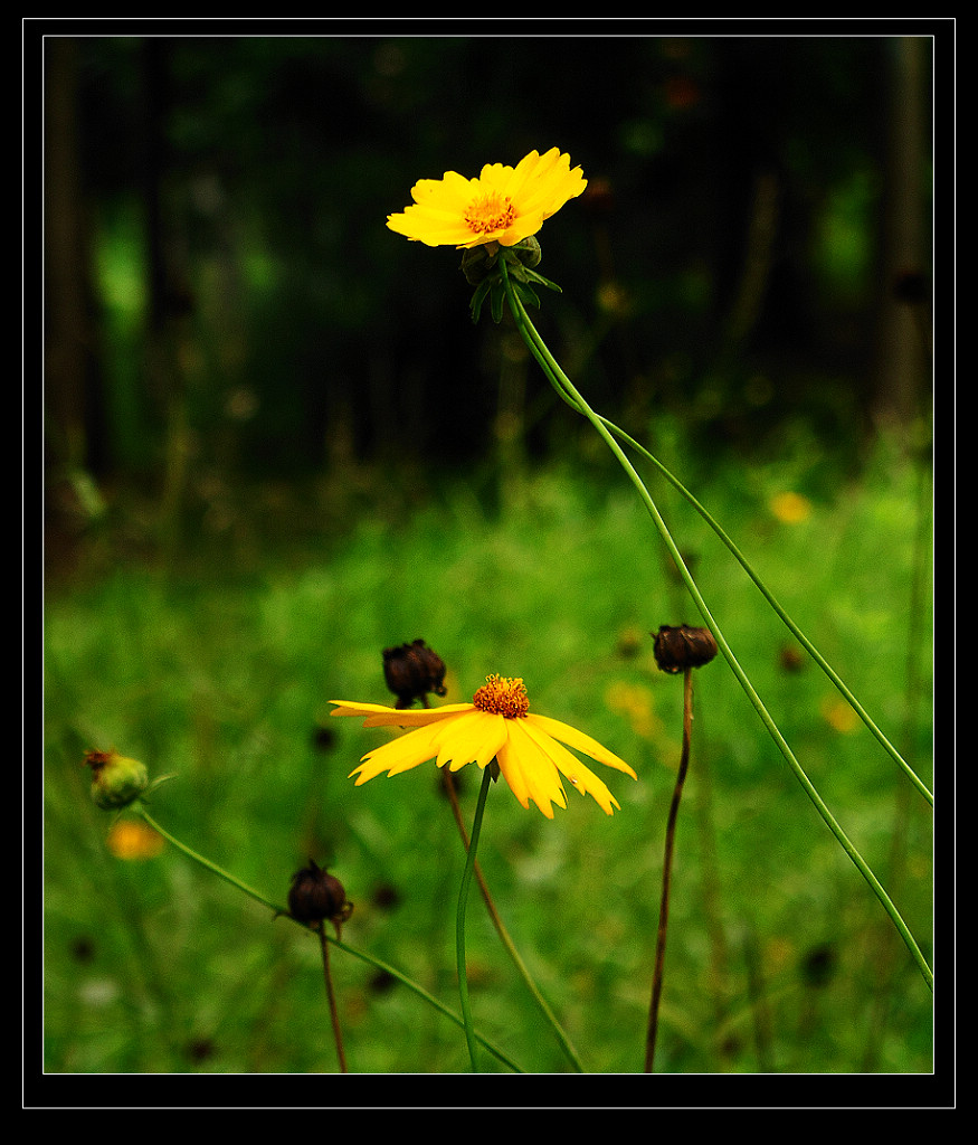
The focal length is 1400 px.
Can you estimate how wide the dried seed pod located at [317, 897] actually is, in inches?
0.4in.
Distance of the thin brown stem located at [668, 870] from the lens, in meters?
0.261m.
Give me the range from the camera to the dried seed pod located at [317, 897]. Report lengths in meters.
0.269m.
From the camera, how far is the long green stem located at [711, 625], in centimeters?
23.1cm.
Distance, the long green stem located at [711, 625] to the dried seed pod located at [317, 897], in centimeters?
9.5cm.
